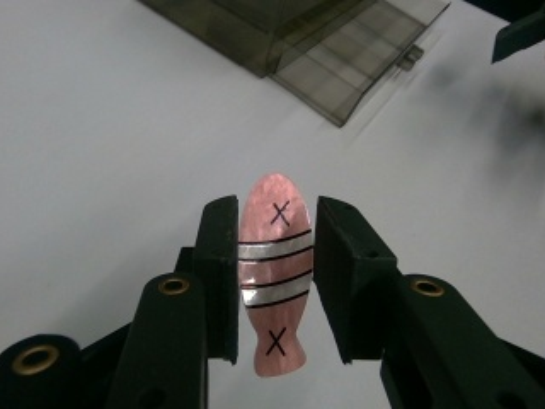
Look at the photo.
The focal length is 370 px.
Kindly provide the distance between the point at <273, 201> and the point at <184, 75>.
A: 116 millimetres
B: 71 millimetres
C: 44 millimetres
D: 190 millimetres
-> D
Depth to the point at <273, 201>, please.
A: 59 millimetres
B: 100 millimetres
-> B
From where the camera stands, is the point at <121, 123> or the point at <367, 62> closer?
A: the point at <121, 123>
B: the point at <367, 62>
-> A
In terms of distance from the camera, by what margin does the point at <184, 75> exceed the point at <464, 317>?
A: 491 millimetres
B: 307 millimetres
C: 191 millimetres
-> C
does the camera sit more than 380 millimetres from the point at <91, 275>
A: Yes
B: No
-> B
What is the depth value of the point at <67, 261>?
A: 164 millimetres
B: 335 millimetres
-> A
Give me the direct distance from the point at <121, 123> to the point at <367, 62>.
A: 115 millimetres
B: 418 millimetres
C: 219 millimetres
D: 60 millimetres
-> C
